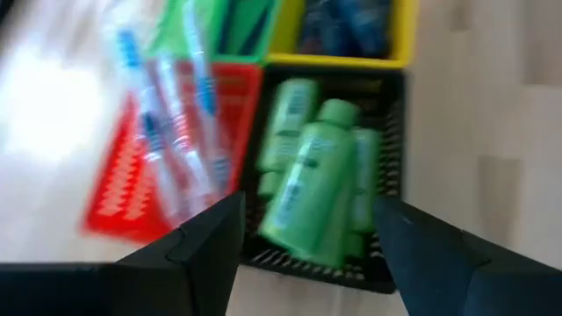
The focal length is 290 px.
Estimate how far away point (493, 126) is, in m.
0.246
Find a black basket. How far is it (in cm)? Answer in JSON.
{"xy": [371, 88], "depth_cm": 23.4}
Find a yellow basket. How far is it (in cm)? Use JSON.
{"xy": [282, 55], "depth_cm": 24.3}
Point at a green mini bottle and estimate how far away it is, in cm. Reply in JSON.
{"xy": [297, 216], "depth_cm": 18.6}
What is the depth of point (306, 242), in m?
0.188
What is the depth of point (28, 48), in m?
0.394
